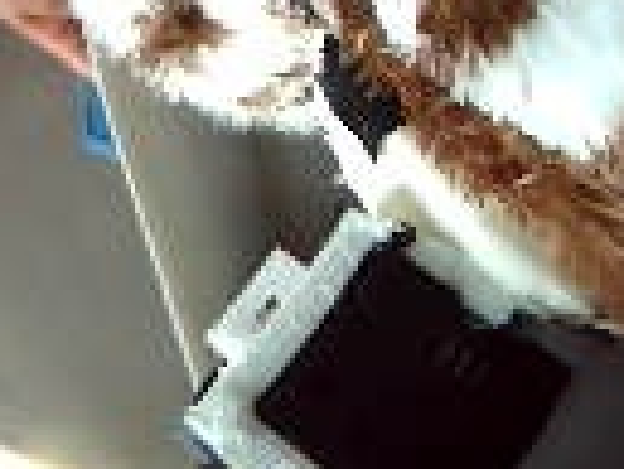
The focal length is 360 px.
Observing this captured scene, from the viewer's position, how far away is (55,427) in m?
2.086

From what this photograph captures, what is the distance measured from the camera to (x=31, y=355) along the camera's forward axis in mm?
1959

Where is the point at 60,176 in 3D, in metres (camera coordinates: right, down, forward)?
(-1.187, -0.227, 1.495)

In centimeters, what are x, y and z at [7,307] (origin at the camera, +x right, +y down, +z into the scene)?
(-191.3, 62.5, 194.9)

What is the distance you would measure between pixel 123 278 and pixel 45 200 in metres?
0.627

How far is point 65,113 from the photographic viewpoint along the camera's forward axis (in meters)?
1.388

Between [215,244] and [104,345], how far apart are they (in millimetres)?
1818

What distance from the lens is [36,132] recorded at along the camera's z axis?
148.2 centimetres

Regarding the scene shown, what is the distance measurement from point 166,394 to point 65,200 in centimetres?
104.0

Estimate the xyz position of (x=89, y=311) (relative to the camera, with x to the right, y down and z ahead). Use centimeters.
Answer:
(-104.9, 44.3, 164.7)

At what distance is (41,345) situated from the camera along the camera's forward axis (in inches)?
74.54

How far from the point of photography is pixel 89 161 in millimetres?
1412

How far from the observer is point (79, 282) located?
5.307 ft

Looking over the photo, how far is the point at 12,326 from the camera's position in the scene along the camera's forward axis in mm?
1979

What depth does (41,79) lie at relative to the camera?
1.387 metres
